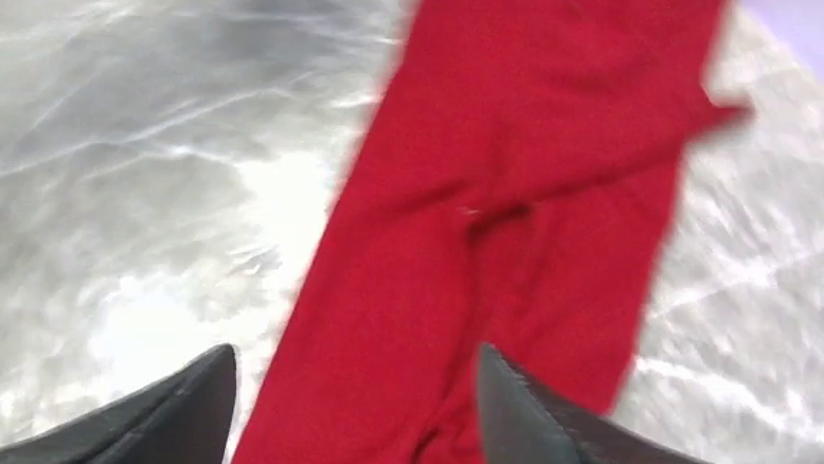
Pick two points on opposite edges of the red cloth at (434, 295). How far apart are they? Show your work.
Real span: about 23.1 cm
Opposite edges: (320, 249), (624, 371)
Apparent span = sqrt((624 - 320)^2 + (371 - 249)^2) = 328 px
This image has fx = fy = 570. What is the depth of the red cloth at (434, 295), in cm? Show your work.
Depth = focal length * real span / apparent span = 570 * 23.1 / 328 = 40.1 cm
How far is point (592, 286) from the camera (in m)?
0.402
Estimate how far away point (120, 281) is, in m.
0.432
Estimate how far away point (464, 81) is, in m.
0.445
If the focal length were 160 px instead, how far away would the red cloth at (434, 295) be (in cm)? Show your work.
Depth = focal length * real span / apparent span = 160 * 23.1 / 328 = 11.3 cm
